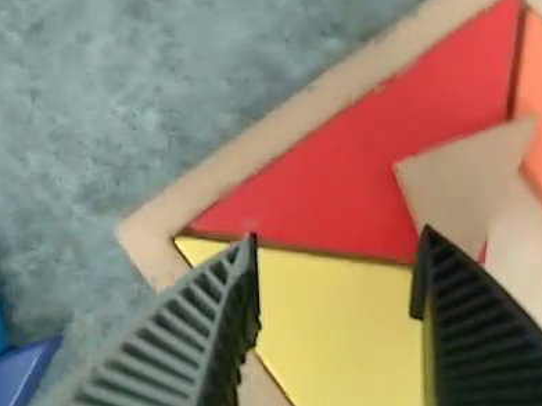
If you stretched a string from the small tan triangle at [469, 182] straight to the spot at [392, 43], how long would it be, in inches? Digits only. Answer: 1.5
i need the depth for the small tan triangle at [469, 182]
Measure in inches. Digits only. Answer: 5.6
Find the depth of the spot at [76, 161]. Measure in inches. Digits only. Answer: 6.3
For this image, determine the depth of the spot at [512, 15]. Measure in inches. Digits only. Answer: 5.7
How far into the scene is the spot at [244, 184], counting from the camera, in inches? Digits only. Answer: 5.8
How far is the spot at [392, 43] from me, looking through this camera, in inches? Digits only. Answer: 5.8
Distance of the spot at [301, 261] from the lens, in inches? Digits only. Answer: 5.8
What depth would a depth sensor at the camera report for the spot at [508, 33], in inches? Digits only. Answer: 5.7
